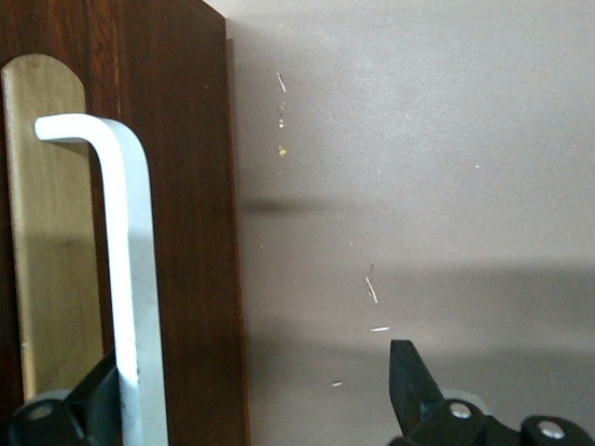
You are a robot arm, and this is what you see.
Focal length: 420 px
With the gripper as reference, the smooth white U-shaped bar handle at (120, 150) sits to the left.
